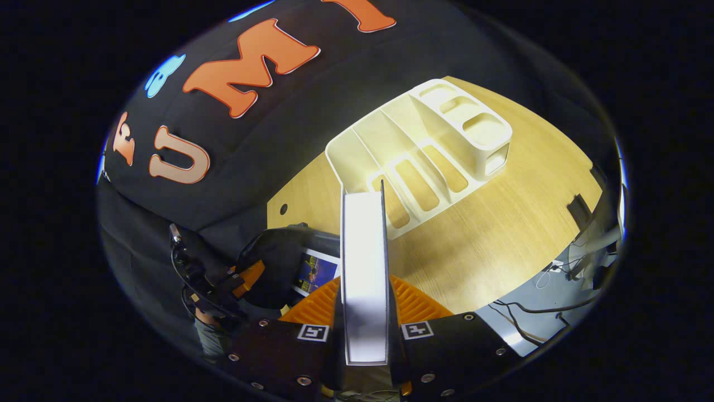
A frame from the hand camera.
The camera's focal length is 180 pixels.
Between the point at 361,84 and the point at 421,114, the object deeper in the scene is the point at 361,84.
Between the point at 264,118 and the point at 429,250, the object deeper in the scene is the point at 264,118.
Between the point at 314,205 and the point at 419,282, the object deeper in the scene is the point at 314,205.
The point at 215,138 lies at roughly 42.6 cm from the camera.
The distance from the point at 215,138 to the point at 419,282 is 78.1 cm.
